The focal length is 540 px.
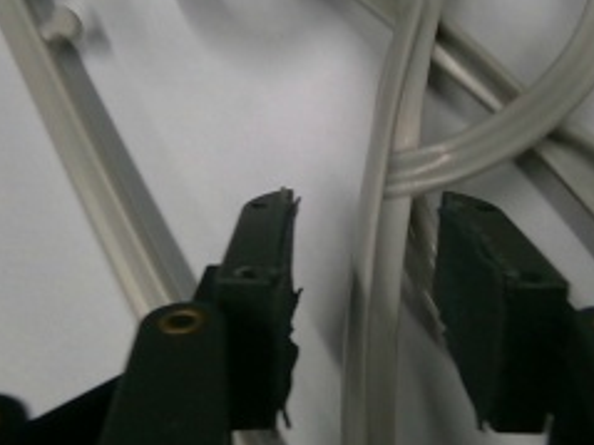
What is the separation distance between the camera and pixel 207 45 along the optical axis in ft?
0.490

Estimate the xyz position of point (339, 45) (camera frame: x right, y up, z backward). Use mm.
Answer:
(11, 48, -143)

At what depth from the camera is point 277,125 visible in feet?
0.458

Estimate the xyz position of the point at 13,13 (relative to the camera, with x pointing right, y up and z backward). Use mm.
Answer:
(-83, 61, -156)

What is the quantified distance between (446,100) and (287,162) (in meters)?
0.043

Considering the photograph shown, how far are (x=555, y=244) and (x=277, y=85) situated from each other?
79mm

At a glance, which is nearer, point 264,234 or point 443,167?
point 264,234

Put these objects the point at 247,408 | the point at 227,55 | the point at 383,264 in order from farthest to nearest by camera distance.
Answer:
the point at 227,55, the point at 383,264, the point at 247,408

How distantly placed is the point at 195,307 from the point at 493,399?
4.1 centimetres

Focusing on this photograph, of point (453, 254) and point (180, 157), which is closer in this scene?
point (453, 254)

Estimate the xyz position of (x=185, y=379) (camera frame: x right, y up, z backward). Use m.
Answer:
(-0.012, -0.017, -0.059)

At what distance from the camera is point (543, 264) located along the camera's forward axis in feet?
0.236

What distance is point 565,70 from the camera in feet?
0.379

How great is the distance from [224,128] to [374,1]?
5.1cm

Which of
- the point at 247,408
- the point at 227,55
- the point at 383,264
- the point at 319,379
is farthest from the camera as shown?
the point at 227,55

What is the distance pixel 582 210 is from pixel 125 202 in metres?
0.111

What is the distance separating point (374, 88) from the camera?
0.138 m

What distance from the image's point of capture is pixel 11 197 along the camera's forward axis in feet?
0.478

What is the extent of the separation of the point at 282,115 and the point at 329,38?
0.026 m

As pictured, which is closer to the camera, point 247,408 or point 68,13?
point 247,408

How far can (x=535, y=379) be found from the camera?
7.1cm

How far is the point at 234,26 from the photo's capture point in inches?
5.88

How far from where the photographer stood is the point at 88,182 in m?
0.142
